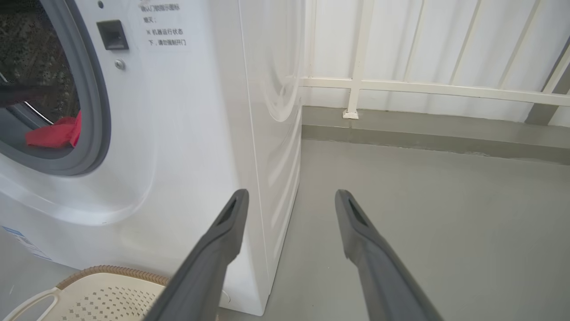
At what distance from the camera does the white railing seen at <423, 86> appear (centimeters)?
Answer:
95.6 cm
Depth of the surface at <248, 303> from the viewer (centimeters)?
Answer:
38.3 cm
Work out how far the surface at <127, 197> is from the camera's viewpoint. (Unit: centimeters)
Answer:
29.5 cm
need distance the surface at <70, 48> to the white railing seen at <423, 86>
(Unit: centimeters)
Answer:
115.5 cm
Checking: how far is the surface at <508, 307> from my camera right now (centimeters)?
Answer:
42.6 cm
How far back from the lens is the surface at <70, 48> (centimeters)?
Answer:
18.4 cm
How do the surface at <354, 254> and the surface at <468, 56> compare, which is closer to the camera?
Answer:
the surface at <354, 254>
